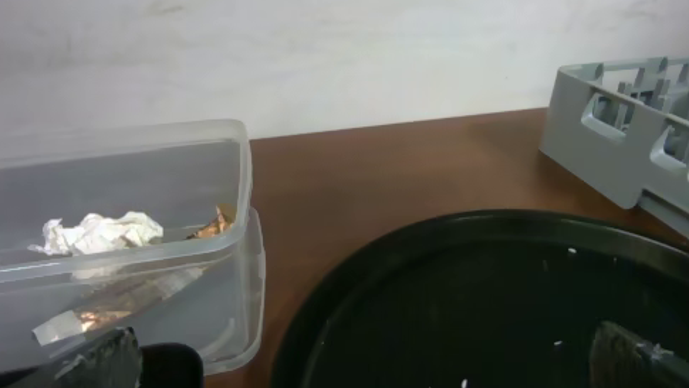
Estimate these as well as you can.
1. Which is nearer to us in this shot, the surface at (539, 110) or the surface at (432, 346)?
The surface at (432, 346)
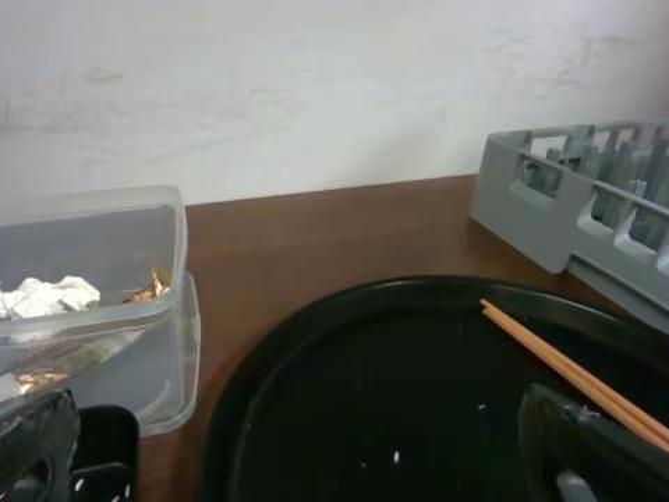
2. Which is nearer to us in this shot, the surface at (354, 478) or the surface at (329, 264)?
The surface at (354, 478)
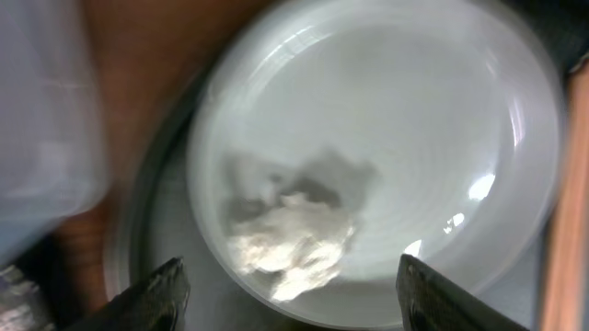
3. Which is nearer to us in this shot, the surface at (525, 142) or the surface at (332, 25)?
The surface at (332, 25)
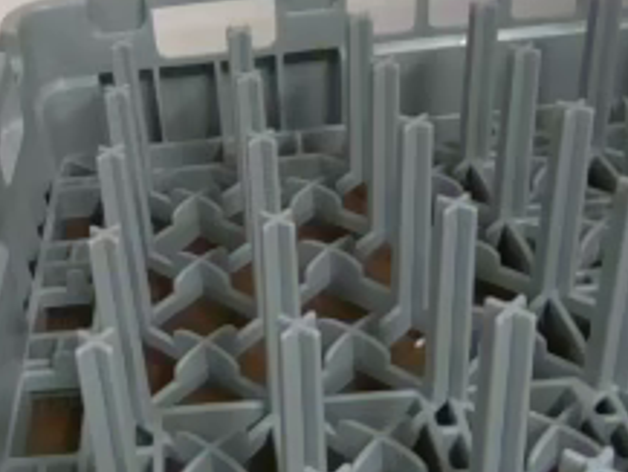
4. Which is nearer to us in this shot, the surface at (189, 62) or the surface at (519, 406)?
The surface at (519, 406)
